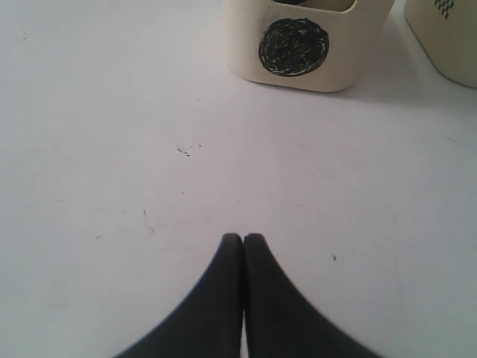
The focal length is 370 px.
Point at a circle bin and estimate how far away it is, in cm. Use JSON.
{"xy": [299, 44], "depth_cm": 26.8}
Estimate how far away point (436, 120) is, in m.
0.304
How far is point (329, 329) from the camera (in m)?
0.068
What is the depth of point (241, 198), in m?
0.243
